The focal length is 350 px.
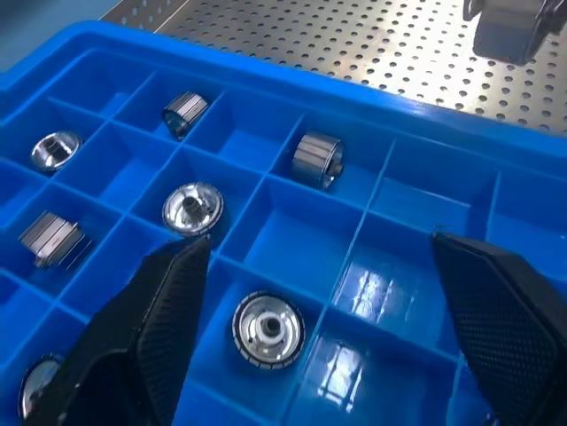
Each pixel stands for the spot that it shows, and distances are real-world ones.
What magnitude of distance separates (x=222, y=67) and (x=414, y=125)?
0.116 metres

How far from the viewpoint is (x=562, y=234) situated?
18.5cm

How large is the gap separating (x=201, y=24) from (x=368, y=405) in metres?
0.360

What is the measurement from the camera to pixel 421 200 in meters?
0.206

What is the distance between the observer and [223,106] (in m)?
0.223

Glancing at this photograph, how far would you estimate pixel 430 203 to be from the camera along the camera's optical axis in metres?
0.204

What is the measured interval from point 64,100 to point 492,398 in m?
0.279

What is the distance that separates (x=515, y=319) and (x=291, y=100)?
16.8cm

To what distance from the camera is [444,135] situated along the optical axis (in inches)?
6.88

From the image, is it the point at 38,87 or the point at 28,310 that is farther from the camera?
the point at 38,87

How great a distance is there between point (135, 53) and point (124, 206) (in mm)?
104

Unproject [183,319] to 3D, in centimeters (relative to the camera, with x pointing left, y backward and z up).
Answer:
(2.2, -7.7, -2.3)

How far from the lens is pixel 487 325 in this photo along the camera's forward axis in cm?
7.4

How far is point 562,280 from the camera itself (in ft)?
0.493

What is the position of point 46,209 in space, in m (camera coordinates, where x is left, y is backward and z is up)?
(0.134, -0.197, 0.004)

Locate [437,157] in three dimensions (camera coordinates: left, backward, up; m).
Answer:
(-0.083, -0.186, 0.032)

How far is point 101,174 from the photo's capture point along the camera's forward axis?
0.220 meters

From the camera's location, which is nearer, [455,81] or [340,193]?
[340,193]

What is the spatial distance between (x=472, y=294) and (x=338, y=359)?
10.1 cm

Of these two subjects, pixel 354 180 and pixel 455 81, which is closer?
pixel 354 180

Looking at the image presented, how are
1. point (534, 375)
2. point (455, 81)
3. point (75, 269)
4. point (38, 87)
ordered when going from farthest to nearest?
point (455, 81) > point (38, 87) > point (75, 269) > point (534, 375)

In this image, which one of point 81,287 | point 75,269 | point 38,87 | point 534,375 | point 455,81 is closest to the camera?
point 534,375

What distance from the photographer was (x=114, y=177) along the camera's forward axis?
8.93 inches
